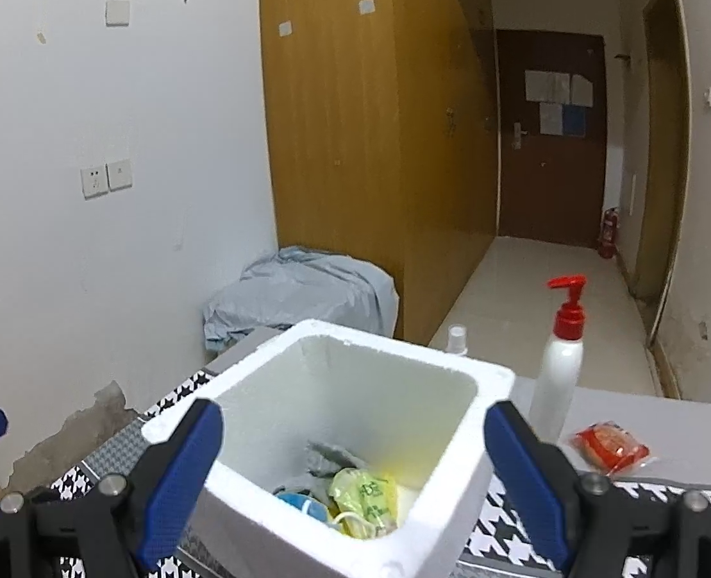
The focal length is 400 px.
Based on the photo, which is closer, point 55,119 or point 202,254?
point 55,119

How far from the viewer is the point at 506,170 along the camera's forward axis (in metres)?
3.45

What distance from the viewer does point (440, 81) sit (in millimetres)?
1639

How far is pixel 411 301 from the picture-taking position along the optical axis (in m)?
1.64

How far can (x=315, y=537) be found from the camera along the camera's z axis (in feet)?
0.47

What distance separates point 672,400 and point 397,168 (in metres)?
1.15

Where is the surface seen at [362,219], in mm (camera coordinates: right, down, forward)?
(27, -265, 1489)

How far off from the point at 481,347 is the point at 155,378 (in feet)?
5.01

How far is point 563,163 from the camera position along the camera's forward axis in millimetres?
3152

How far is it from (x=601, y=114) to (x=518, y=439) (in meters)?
3.84

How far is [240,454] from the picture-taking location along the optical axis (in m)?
0.26

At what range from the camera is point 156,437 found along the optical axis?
19.8 cm

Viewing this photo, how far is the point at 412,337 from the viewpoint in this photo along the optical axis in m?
1.72

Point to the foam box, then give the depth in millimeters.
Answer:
(352, 555), 133 millimeters

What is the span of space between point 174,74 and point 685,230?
7.371ft

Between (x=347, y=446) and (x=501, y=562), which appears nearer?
(x=501, y=562)

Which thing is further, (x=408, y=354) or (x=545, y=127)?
(x=545, y=127)

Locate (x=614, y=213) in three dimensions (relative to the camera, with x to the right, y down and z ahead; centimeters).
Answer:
(233.4, -68.9, 294.4)
